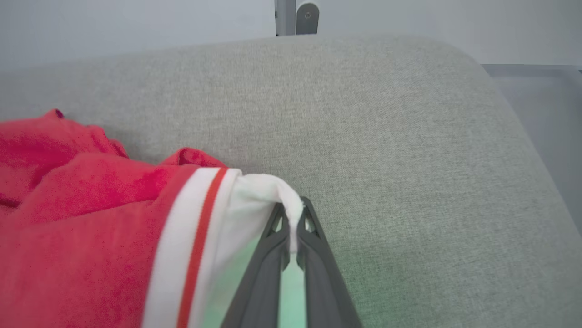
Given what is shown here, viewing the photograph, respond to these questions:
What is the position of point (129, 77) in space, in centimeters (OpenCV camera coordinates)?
(-16.1, -8.5, 22.0)

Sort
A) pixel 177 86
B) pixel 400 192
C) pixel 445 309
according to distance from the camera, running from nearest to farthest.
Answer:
pixel 445 309 < pixel 400 192 < pixel 177 86

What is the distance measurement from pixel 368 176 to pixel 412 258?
0.064 m

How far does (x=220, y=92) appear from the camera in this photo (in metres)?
0.212

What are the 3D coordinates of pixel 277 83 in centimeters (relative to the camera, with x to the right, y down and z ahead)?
(-1.3, -7.7, 22.0)

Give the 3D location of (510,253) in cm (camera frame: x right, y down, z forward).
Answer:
(15.8, 6.5, 15.3)

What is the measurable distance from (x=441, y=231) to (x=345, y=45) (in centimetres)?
20.1

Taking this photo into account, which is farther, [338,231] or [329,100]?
[329,100]

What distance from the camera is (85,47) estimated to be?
0.373 m

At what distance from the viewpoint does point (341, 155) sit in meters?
0.185

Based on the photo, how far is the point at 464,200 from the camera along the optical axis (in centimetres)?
17.0

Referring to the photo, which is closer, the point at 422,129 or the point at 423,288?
the point at 423,288

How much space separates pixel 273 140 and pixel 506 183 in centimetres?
19.2

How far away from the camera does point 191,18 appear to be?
0.375m

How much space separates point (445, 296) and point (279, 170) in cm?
14.0

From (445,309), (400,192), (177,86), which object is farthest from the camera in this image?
(177,86)

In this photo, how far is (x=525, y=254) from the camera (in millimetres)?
153

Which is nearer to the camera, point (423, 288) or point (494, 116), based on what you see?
point (423, 288)

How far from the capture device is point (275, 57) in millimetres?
236

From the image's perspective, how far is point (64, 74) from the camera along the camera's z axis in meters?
0.224

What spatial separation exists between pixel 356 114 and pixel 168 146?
16.4cm

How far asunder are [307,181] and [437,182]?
0.341 ft

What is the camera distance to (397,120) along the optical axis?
0.665 ft
